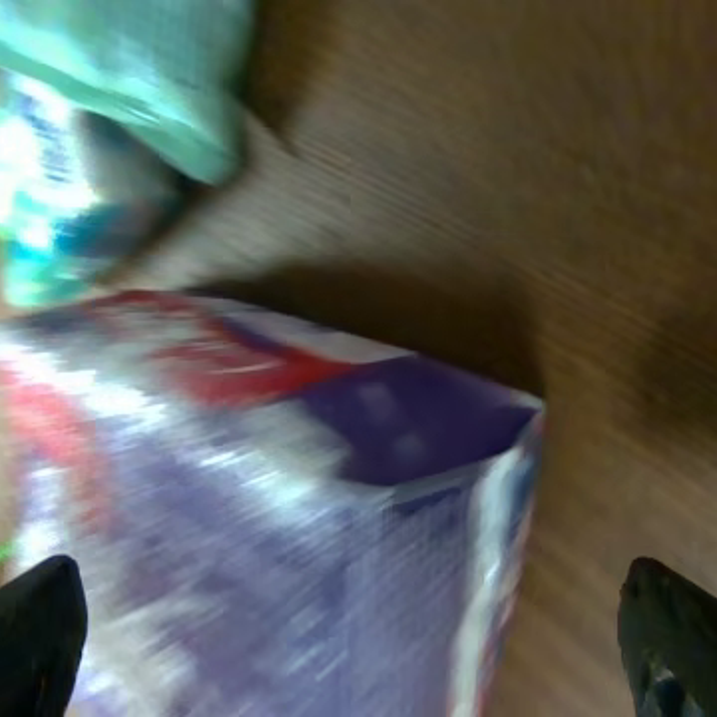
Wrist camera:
how far away is the blurred purple pack located at x=271, y=520 from the camera in this shot
Options: 14.9 cm | 9.8 cm
9.8 cm
What planar nudge makes the fingers point straight at the blurred purple pack located at x=271, y=520 in centimetres?
Left: 1.1 cm, up: 0.8 cm.
